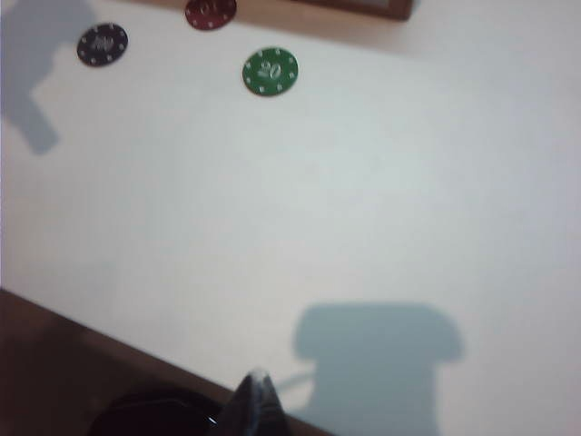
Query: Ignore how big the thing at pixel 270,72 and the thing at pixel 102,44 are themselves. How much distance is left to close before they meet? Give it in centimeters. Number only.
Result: 9.1
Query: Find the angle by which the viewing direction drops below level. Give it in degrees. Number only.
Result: 70
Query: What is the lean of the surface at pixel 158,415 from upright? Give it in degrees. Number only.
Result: 89
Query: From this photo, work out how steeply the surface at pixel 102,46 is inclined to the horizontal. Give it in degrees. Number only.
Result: 0
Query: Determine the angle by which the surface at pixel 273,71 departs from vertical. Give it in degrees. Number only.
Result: 89
